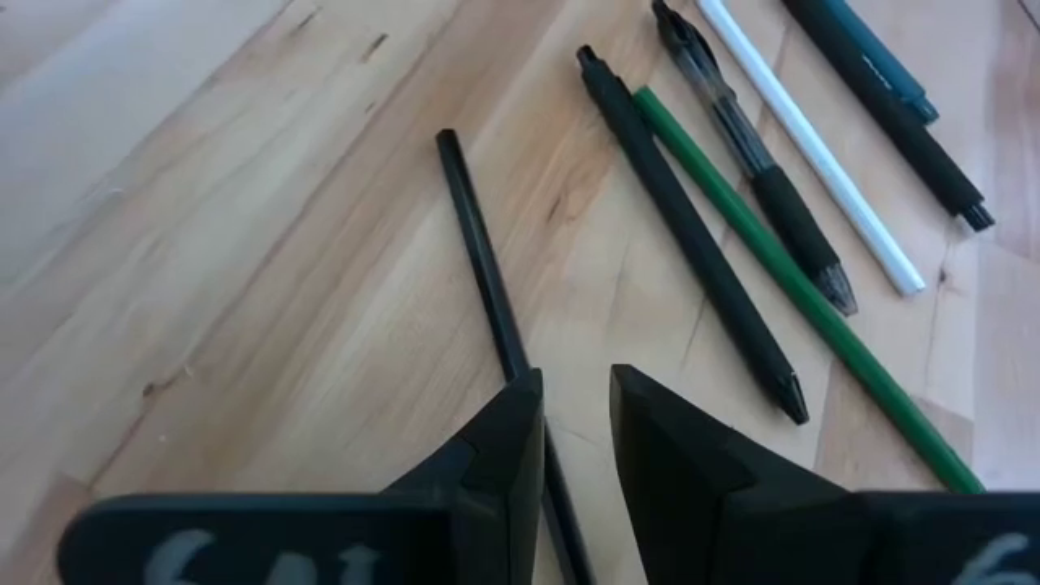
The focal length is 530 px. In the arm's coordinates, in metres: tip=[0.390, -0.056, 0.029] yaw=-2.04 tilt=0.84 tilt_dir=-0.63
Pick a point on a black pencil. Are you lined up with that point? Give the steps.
Black pencil: at (561, 519)
Spot straight below the gripper: (539, 430)
Error right in the picture ≈ 0.005 m
Error up in the picture ≈ -0.022 m
Picture right, in the arm's axes = (cos(yaw), sin(yaw)) = (cos(-2.04), sin(-2.04)) = (-0.452, -0.892)
Picture up, in the arm's axes = (-sin(yaw), cos(yaw)) = (0.892, -0.452)
Move = error right * picture right + error up * picture up = 0.005 * (-0.452, -0.892) + (-0.022) * (0.892, -0.452) = (-0.022, 0.005) m
Goal = tip + move = (0.390, -0.056) + (-0.022, 0.005) = (0.368, -0.051) m
Distance to move = sqrt((-0.022)^2 + 0.005^2) = 0.023 m
Lined up (within 0.02 m)? 0.023 >= 0.02, so no
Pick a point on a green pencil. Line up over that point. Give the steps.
Green pencil: at (857, 358)
Spot straight below the gripper: (539, 430)
Error right in the picture ≈ 0.097 m
Error up in the picture ≈ 0.023 m
Picture right, in the arm's axes = (cos(yaw), sin(yaw)) = (cos(-2.04), sin(-2.04)) = (-0.452, -0.892)
Picture up, in the arm's axes = (-sin(yaw), cos(yaw)) = (0.892, -0.452)
Move = error right * picture right + error up * picture up = 0.097 * (-0.452, -0.892) + 0.023 * (0.892, -0.452) = (-0.023, -0.097) m
Goal = tip + move = (0.390, -0.056) + (-0.023, -0.097) = (0.367, -0.153) m
Distance to move = sqrt((-0.023)^2 + (-0.097)^2) = 0.100 m
Lined up before moving (within 0.02 m)? 0.100 >= 0.02, so no
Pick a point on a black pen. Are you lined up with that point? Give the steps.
Black pen: at (771, 368)
Spot straight below the gripper: (539, 430)
Error right in the picture ≈ 0.066 m
Error up in the picture ≈ 0.019 m
Picture right, in the arm's axes = (cos(yaw), sin(yaw)) = (cos(-2.04), sin(-2.04)) = (-0.452, -0.892)
Picture up, in the arm's axes = (-sin(yaw), cos(yaw)) = (0.892, -0.452)
Move = error right * picture right + error up * picture up = 0.066 * (-0.452, -0.892) + 0.019 * (0.892, -0.452) = (-0.013, -0.067) m
Goal = tip + move = (0.390, -0.056) + (-0.013, -0.067) = (0.377, -0.123) m
Distance to move = sqrt((-0.013)^2 + (-0.067)^2) = 0.068 m
Lined up (within 0.02 m)? 0.068 >= 0.02, so no
